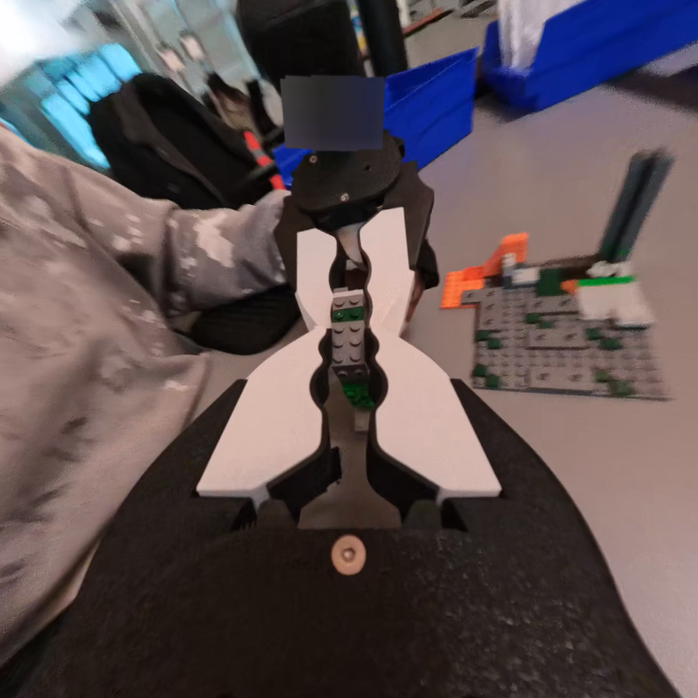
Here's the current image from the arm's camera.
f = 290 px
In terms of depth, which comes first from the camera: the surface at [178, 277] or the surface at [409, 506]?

the surface at [409, 506]

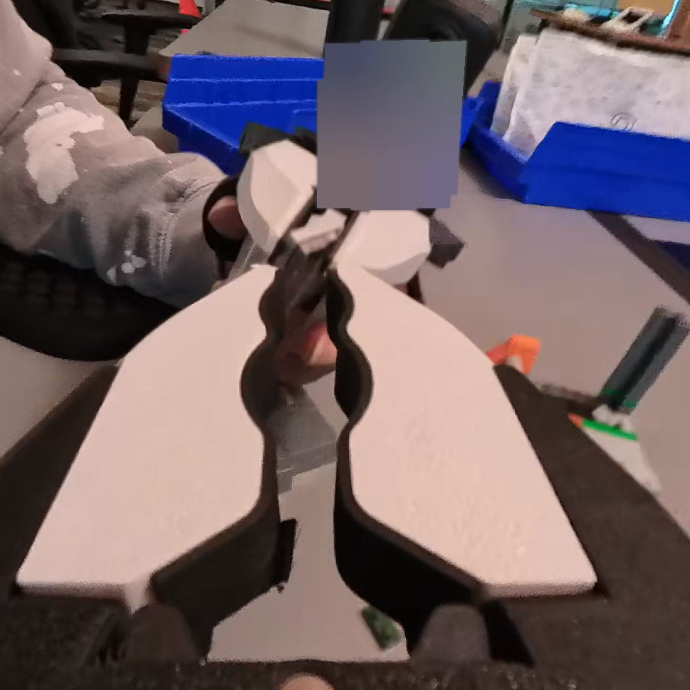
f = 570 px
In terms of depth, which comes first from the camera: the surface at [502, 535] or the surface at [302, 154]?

the surface at [502, 535]

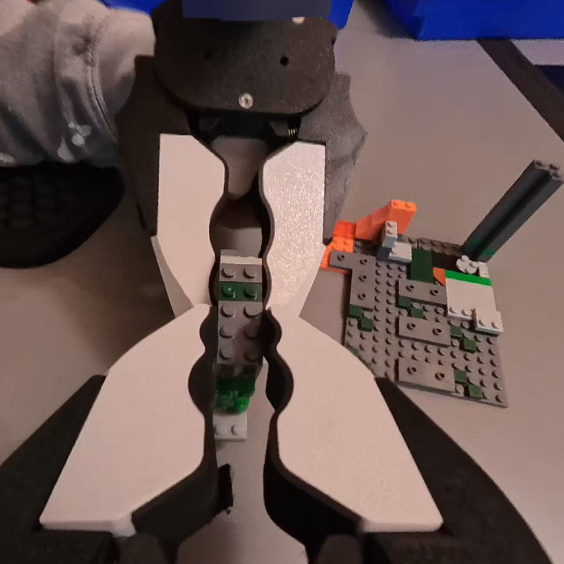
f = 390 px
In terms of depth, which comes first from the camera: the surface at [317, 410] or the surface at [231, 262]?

the surface at [317, 410]

